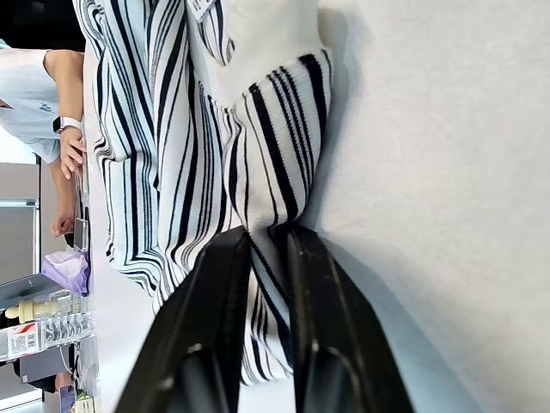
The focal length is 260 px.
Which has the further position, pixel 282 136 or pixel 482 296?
pixel 282 136

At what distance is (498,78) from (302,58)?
0.047 m

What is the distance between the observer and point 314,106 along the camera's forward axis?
0.078m

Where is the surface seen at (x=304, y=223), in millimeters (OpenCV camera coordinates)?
(10, 1, 93)

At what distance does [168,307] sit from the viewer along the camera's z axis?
0.206 feet

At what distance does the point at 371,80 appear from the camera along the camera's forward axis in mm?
76

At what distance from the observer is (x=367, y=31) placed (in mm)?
77

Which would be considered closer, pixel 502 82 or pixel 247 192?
pixel 502 82

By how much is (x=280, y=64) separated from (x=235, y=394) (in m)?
0.096

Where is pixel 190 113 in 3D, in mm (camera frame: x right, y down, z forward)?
(-49, -60, 146)

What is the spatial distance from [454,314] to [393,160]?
0.042m

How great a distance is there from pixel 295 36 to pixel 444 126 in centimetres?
5.0

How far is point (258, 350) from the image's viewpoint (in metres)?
0.104

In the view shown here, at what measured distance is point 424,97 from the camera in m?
0.066

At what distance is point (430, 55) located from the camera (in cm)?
6.5

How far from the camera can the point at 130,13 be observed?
0.169 m

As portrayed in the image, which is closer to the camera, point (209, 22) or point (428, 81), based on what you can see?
point (428, 81)

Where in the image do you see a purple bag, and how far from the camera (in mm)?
(64,268), 625 mm
